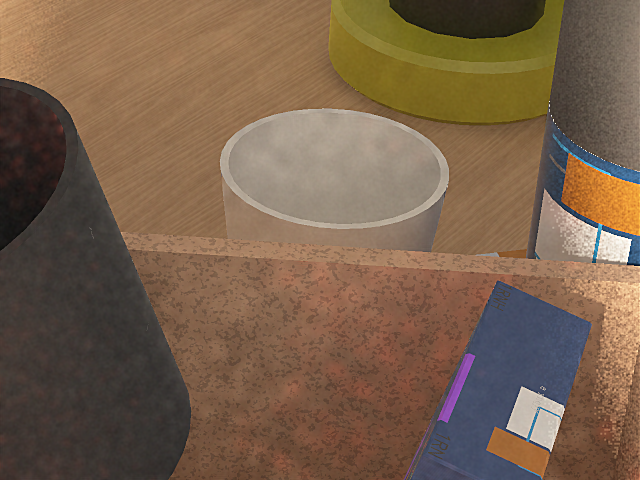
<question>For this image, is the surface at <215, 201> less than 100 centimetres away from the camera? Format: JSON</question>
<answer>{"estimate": true}</answer>
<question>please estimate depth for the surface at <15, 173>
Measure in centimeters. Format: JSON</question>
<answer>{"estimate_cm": 47.5}</answer>
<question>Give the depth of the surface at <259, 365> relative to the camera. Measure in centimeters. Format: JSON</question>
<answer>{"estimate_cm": 56.0}</answer>
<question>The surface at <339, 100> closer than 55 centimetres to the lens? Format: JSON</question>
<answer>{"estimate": false}</answer>
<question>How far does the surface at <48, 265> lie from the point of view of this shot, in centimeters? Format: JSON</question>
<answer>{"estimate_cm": 41.1}</answer>
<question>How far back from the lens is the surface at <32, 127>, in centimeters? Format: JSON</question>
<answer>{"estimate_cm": 45.7}</answer>
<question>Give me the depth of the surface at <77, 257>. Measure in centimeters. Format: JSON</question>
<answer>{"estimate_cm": 42.0}</answer>
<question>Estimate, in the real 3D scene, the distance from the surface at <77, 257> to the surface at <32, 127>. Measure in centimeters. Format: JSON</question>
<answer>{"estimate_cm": 5.3}</answer>
